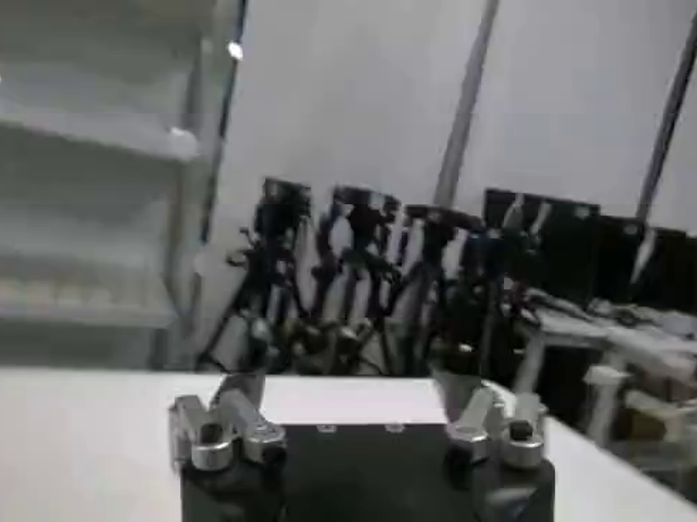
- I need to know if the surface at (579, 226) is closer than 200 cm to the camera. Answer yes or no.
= Yes.
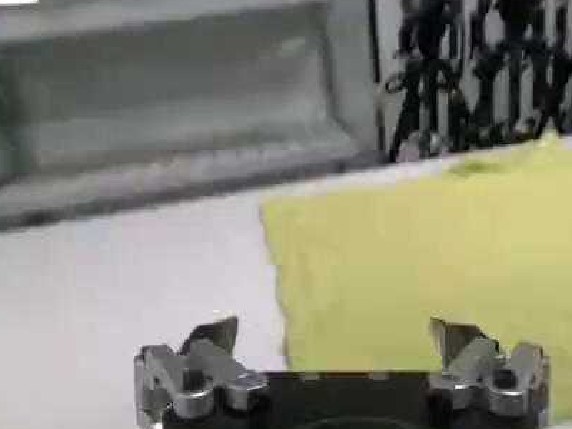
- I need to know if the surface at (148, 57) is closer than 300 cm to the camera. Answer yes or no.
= Yes.
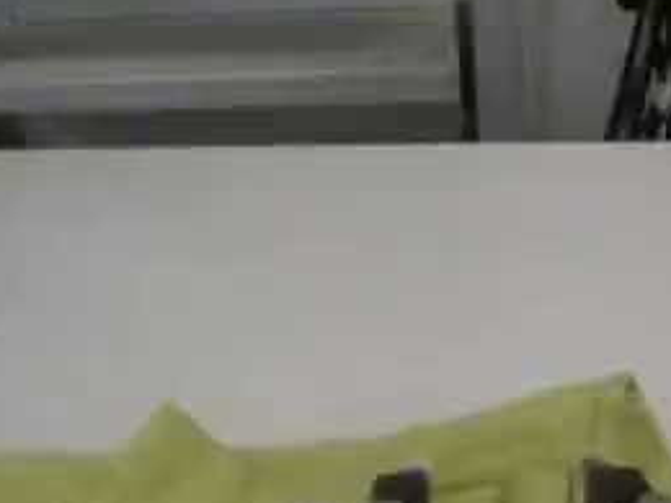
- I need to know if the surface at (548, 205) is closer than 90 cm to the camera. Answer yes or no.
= Yes.
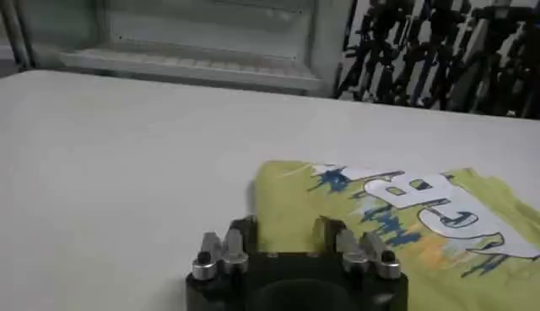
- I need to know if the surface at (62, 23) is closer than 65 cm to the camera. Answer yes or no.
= No.
